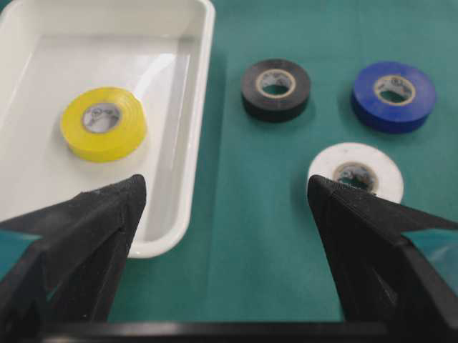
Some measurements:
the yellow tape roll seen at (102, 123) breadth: 2.9 inches
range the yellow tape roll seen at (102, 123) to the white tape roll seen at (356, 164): 9.3 inches
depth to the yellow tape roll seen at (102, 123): 17.0 inches
